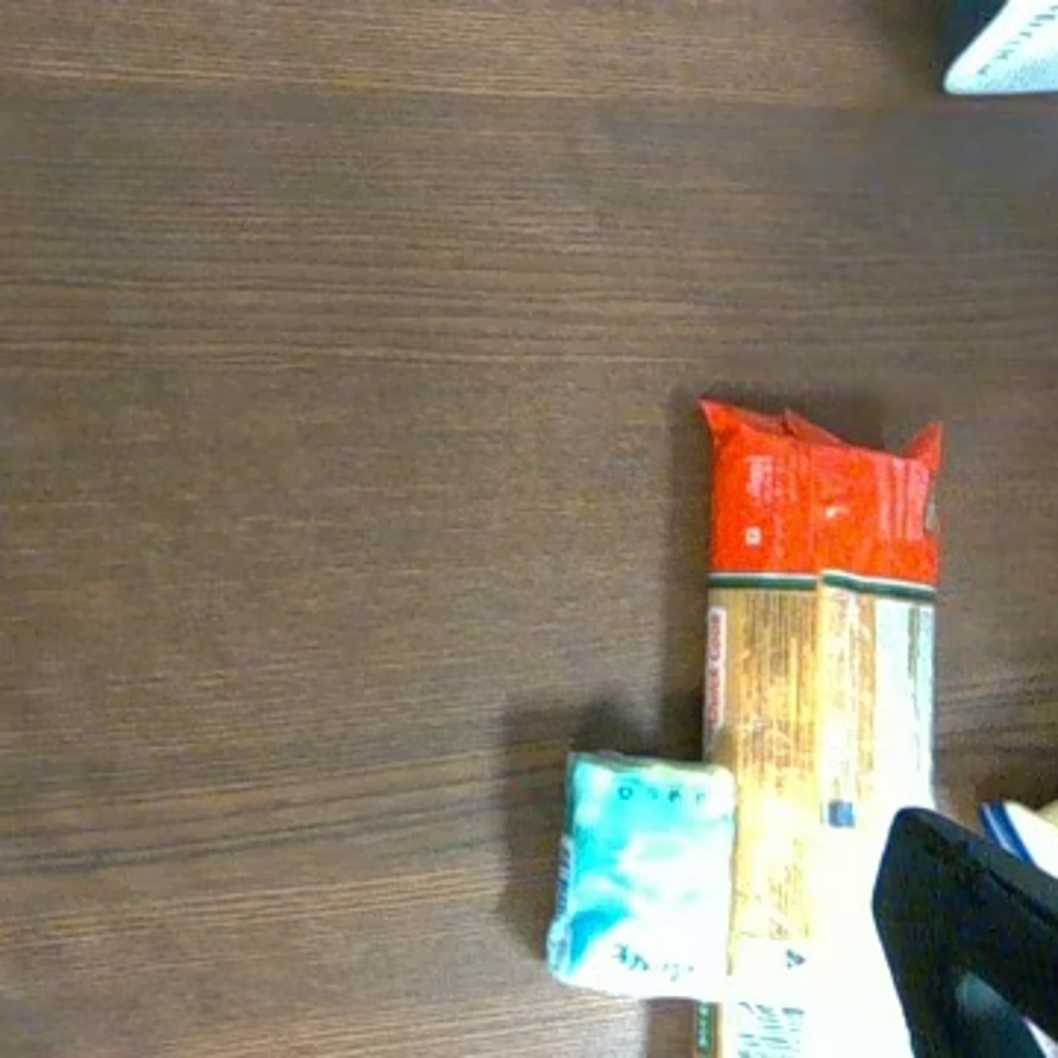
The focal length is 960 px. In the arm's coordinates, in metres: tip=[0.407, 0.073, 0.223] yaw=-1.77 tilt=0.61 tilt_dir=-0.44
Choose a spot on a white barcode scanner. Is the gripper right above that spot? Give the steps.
White barcode scanner: pixel (1041, 45)
Spot straight below the gripper: (299, 718)
Error right in the picture ≈ 0.283 m
Error up in the picture ≈ 0.261 m
Picture right, in the arm's axes = (cos(yaw), sin(yaw)) = (cos(-1.77), sin(-1.77)) = (-0.198, -0.980)
Picture up, in the arm's axes = (-sin(yaw), cos(yaw)) = (0.980, -0.198)
Move = error right × picture right + error up × picture up = 0.283 × (-0.198, -0.980) + 0.261 × (0.980, -0.198) = (0.200, -0.329) m
Goal = tip + move = (0.407, 0.073) + (0.200, -0.329) = (0.607, -0.256) m
Distance to move = √(0.200² + (-0.329)²) = 0.385 m
Lined up (within 0.02 m)? 0.385 ≥ 0.02, so no
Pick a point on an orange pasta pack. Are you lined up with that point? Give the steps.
Orange pasta pack: pixel (827, 530)
Spot straight below the gripper: (299, 718)
Error right in the picture ≈ 0.180 m
Error up in the picture ≈ 0.066 m
Picture right, in the arm's axes = (cos(yaw), sin(yaw)) = (cos(-1.77), sin(-1.77)) = (-0.198, -0.980)
Picture up, in the arm's axes = (-sin(yaw), cos(yaw)) = (0.980, -0.198)
Move = error right × picture right + error up × picture up = 0.180 × (-0.198, -0.980) + 0.066 × (0.980, -0.198) = (0.029, -0.189) m
Goal = tip + move = (0.407, 0.073) + (0.029, -0.189) = (0.436, -0.116) m
Distance to move = √(0.029² + (-0.189)²) = 0.191 m
Lined up (within 0.02 m)? 0.191 ≥ 0.02, so no
